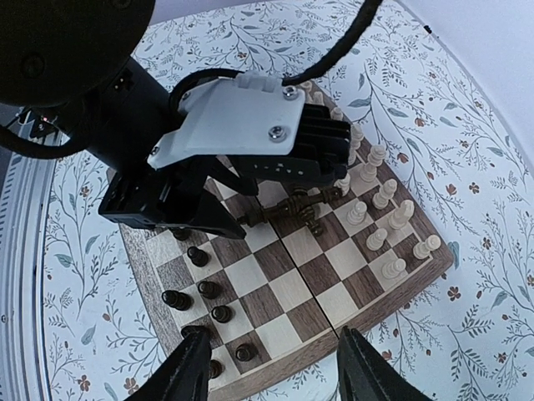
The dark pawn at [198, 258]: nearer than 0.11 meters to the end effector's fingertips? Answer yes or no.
No

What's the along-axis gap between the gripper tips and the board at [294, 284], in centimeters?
About 12.4 centimeters

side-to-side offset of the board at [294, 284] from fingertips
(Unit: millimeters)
Right by 22 millimeters

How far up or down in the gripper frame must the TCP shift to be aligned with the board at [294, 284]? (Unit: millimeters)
Down by 83 millimeters

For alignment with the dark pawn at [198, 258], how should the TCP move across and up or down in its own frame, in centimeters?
Left by 6.1 centimeters and down by 6.3 centimeters

